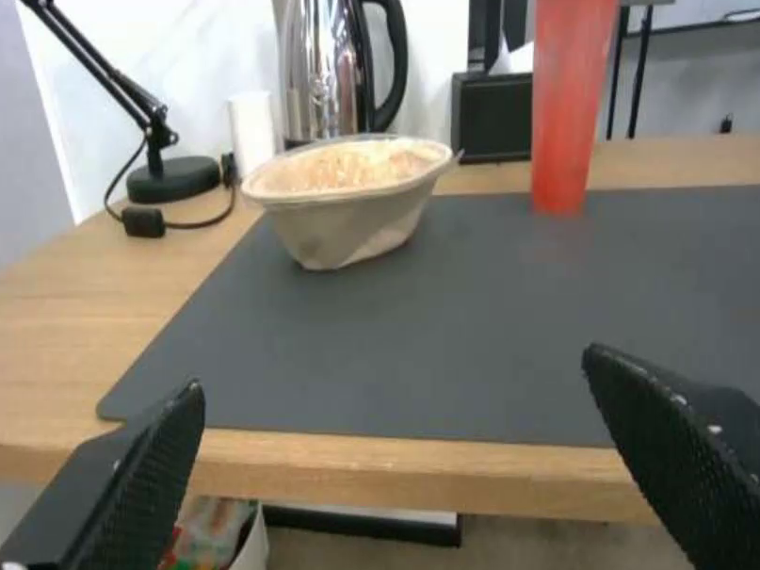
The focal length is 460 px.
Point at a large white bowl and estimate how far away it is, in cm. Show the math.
Pixel: (330, 228)
Endpoints: (272, 223), (450, 165)
Size in the image = √((450 - 272)² + (223 - 165)²) = 187 px
True size ≈ 16.8 cm
Depth = focal length × true size / size in the image = 460 × 16.8 / 187 = 41.3 cm
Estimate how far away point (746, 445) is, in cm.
7.8
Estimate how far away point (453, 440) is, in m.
0.254
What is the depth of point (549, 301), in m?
0.363
